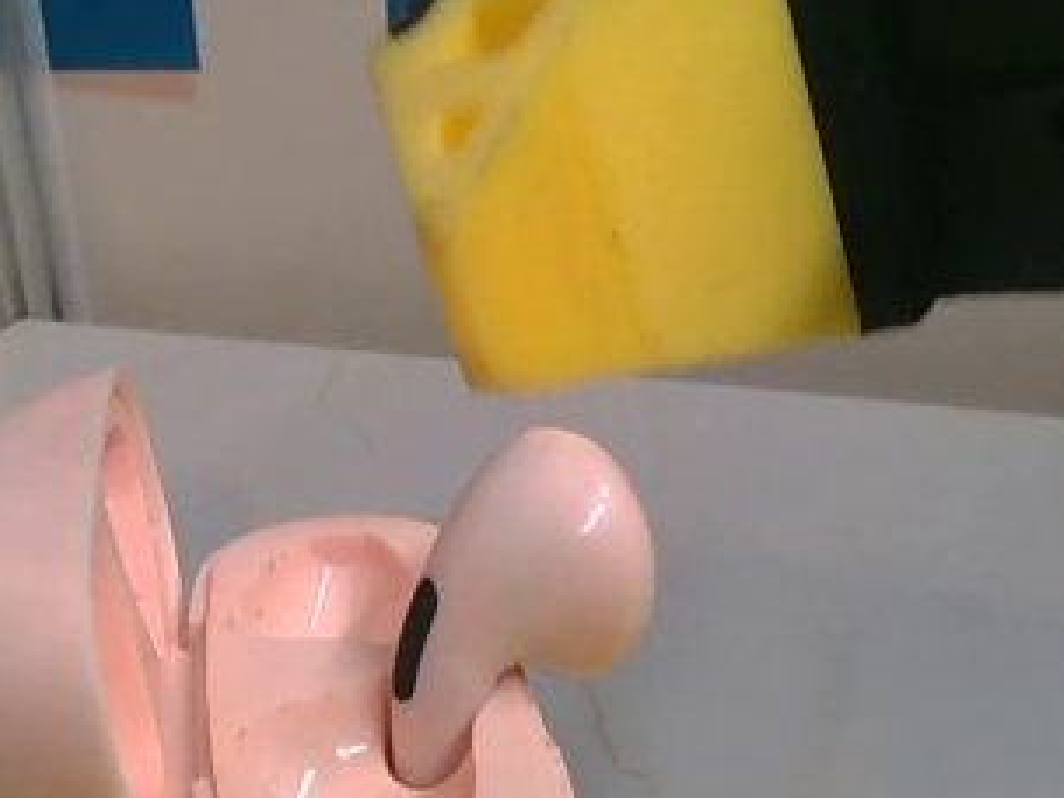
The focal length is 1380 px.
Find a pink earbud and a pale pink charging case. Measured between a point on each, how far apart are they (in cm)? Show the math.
Pink earbud: pixel (540, 565), depth ~ 8.6 cm
Pale pink charging case: pixel (75, 733), depth ~ 7.5 cm
Offset in the image plane ~ 2.8 cm
Depth offset = 8.6 - 7.5 = 1.1 cm
Distance = sqrt(offset in the image plane**2 + depth offset**2) = sqrt(2.8**2 + 1.1**2) = 3.0 cm
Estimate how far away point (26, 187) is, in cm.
77.7
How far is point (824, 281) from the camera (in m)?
0.14
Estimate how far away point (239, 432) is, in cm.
60.3
